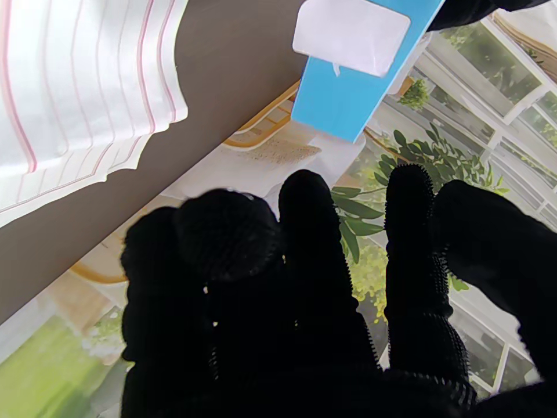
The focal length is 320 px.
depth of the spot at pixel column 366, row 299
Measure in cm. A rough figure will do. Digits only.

50

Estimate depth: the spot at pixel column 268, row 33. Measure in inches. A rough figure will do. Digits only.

16

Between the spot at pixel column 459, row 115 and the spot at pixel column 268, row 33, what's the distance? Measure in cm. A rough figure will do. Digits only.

60

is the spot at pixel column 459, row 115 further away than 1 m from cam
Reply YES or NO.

NO

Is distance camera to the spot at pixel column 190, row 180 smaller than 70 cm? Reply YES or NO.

YES

